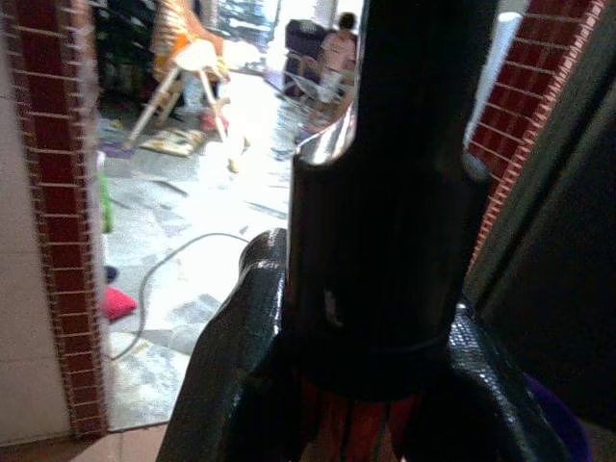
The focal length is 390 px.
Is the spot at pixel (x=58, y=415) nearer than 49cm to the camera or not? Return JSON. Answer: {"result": false}
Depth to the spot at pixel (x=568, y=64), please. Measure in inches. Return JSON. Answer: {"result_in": 32.6}
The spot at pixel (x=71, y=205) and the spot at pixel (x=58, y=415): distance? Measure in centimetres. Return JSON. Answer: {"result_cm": 52.5}
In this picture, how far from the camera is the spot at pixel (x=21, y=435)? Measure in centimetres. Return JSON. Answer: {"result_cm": 84.0}
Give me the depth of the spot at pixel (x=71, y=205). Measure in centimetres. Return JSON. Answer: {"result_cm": 60.1}
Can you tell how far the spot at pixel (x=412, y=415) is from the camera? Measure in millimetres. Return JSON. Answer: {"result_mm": 62}
